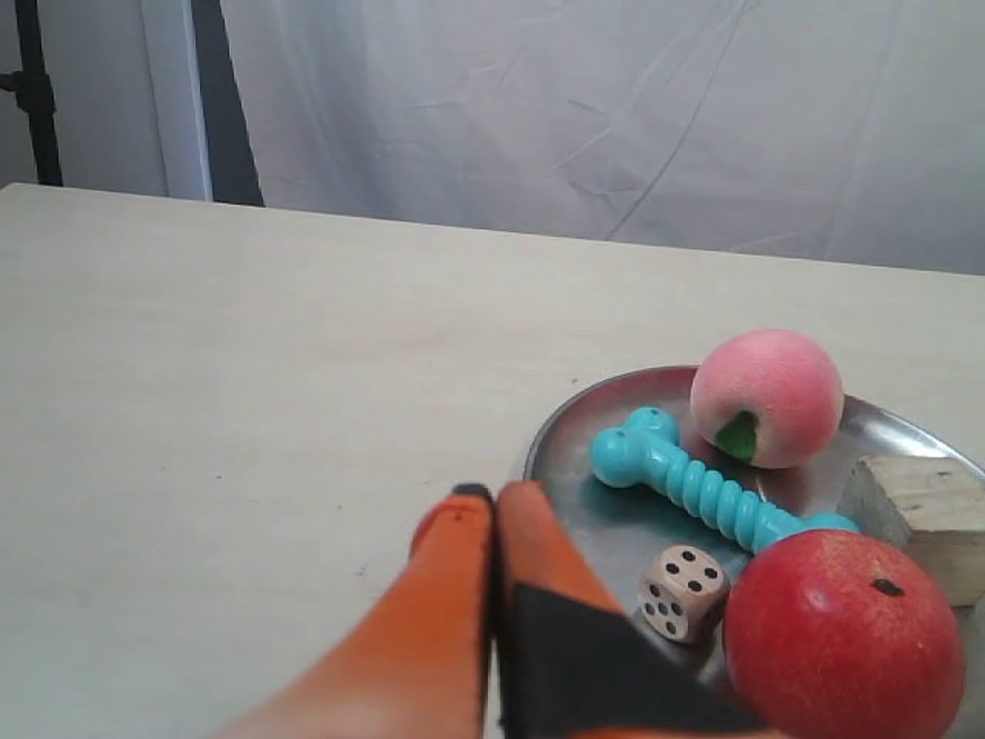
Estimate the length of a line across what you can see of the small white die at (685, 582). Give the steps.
Actual size ~ 3.9 cm
Edges: (661, 634), (701, 551)
Size in the image = sqrt((701 - 661)**2 + (634 - 551)**2) = 92 px
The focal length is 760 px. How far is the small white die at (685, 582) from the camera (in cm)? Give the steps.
Distance = focal length * actual size / size in the image = 760 * 3.9 / 92 = 32.2 cm
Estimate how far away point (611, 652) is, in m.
0.073
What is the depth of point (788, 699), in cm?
24.2
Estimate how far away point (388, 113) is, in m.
0.800
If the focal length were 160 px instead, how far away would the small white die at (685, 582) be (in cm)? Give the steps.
Distance = focal length * actual size / size in the image = 160 * 3.9 / 92 = 6.8 cm
